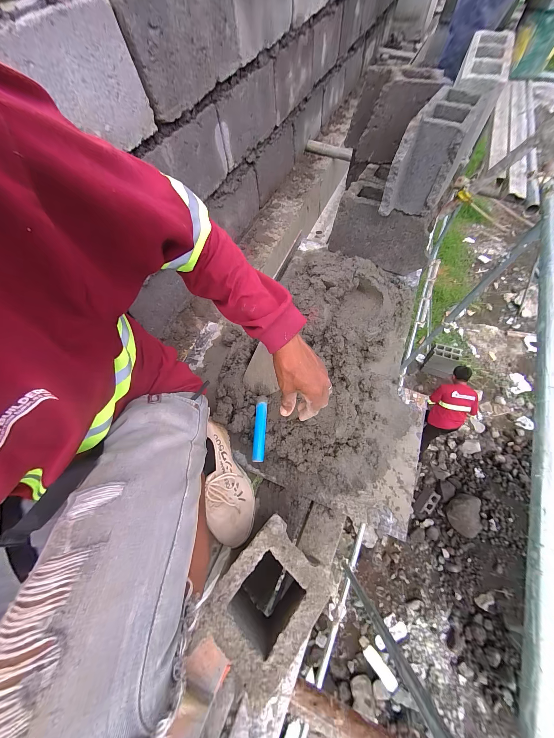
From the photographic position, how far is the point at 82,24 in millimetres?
427

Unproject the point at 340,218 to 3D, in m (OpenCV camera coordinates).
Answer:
(0.217, -0.514, 0.835)

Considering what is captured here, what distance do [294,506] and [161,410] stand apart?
40.4 cm

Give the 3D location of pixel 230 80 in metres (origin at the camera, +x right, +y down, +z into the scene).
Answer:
(-0.147, -0.923, 0.781)

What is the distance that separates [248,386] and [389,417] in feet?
1.28

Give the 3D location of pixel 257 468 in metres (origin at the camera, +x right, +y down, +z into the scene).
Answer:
(-0.047, 0.243, 0.594)

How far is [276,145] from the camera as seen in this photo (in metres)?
1.19

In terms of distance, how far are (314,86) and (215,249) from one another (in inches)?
67.33

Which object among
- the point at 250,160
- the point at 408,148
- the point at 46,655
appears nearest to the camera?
the point at 46,655

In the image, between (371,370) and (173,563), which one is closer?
(173,563)

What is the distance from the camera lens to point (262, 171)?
1150mm

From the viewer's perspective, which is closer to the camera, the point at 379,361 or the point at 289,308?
the point at 289,308

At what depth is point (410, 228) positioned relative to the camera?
0.77m

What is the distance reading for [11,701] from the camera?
0.14 meters

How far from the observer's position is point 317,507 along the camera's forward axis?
56.7 centimetres

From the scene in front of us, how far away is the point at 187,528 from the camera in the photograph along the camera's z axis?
10.42 inches

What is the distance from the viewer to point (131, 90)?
0.53m

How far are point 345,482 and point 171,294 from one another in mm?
811

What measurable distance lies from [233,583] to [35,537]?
0.28 meters

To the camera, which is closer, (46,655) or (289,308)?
(46,655)

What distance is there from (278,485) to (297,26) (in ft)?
5.73

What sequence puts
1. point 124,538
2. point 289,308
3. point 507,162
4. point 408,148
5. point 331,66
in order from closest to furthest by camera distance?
1. point 124,538
2. point 289,308
3. point 408,148
4. point 507,162
5. point 331,66

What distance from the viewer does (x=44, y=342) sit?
0.510 feet
